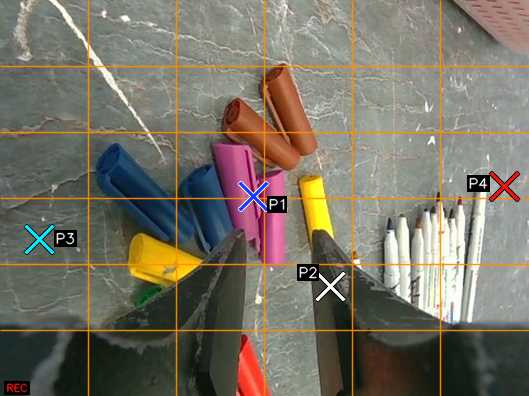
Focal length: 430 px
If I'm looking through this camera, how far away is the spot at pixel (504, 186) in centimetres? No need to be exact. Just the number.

41

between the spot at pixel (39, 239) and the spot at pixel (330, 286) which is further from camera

spot at pixel (39, 239)

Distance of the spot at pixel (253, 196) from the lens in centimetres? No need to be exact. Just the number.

18

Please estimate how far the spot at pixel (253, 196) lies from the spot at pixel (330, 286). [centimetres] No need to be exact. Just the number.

9

